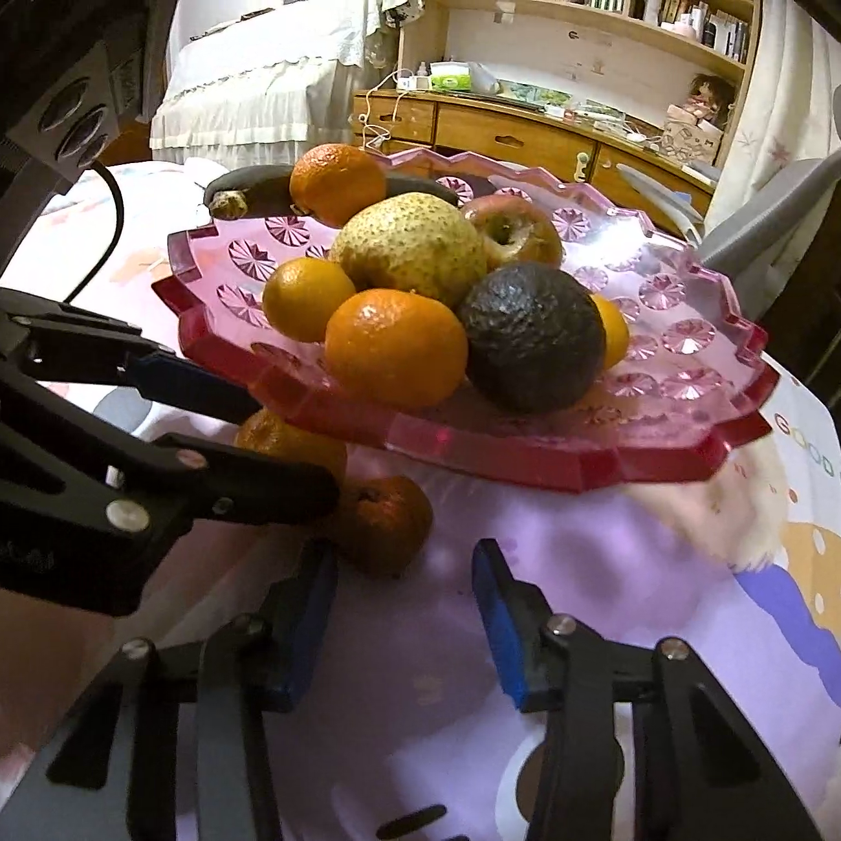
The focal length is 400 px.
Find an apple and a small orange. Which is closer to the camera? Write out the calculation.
Apple: at (512, 232), depth ≈ 17.6 cm
Small orange: at (284, 440), depth ≈ 11.4 cm
Comparison: 11.4 < 17.6
Closer: small orange
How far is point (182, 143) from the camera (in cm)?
132.4
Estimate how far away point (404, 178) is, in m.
0.175
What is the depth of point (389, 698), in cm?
10.2
